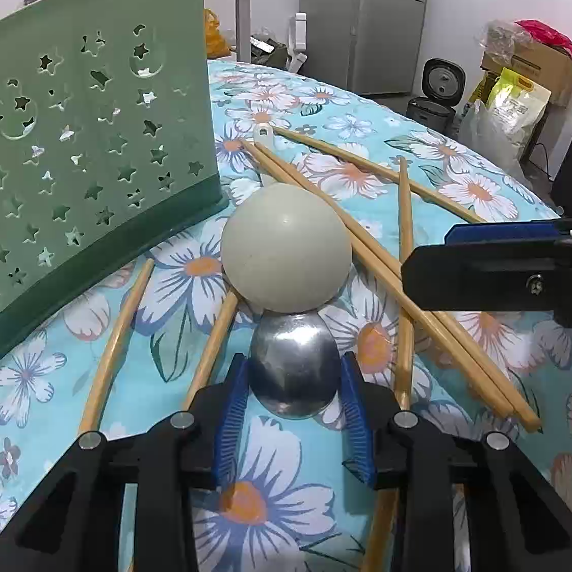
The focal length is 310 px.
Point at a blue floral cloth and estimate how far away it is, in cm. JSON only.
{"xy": [267, 513], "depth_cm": 8.3}
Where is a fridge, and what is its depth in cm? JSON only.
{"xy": [364, 22], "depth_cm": 127.3}
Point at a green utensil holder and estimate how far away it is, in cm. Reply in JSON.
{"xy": [53, 176], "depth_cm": 9.8}
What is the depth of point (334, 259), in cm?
12.5
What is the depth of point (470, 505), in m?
0.057
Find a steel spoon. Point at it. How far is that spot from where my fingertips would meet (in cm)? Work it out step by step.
Where the fingertips would meet: at (294, 367), depth ≈ 13.1 cm
Steel spoon: at (294, 363), depth ≈ 11.2 cm
Forward = object depth − fingertip depth = 11.2 − 13.1 = -1.9 cm
Right of the fingertips ≈ 0.0 cm
Down from the fingertips ≈ -0.6 cm
Total distance = √(forward² + right² + down²) = √((-1.9)² + 0.0² + (-0.6)²) = 2.0 cm
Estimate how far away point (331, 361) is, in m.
0.114
